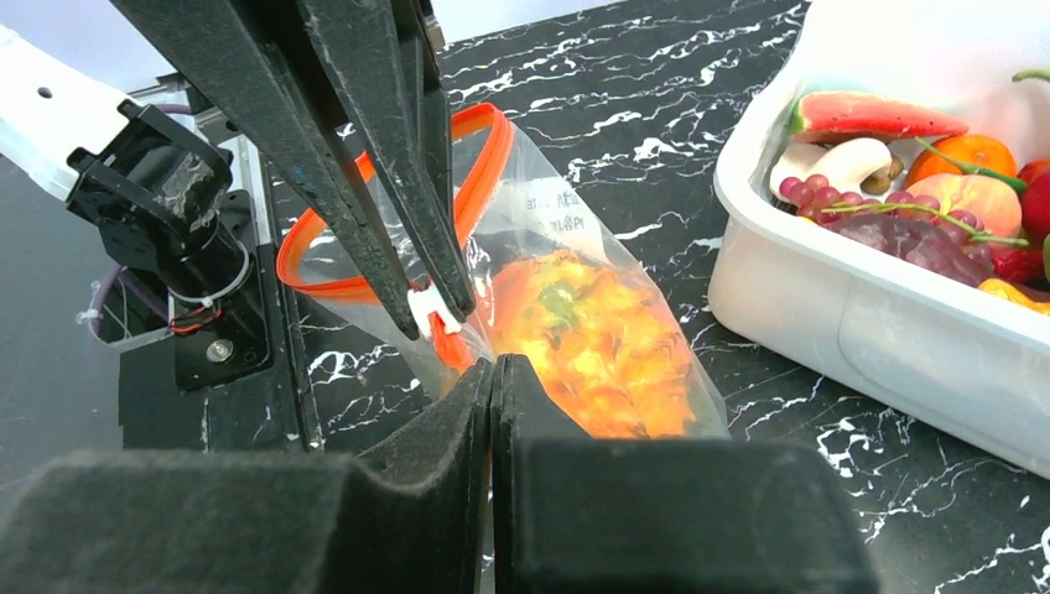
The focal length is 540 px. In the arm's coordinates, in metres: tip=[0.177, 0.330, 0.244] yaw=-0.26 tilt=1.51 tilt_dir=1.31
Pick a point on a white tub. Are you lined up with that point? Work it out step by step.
White tub: at (935, 347)
Where the gripper would land, going straight down: (522, 545)
Gap right in the picture ≈ 0.228 m
Gap up in the picture ≈ 0.071 m
Picture right, in the arm's axes = (cos(yaw), sin(yaw)) = (cos(-0.26), sin(-0.26)) = (0.966, -0.257)
Picture up, in the arm's axes = (-sin(yaw), cos(yaw)) = (0.257, 0.966)
Move = gap right × picture right + gap up × picture up = 0.228 × (0.966, -0.257) + 0.071 × (0.257, 0.966) = (0.238, 0.010) m
Target = tip + move = (0.177, 0.330) + (0.238, 0.010) = (0.415, 0.340) m
Length of the move = √(0.238² + 0.010²) = 0.238 m
Lined up (within 0.02 m)? 0.238 ≥ 0.02, so no
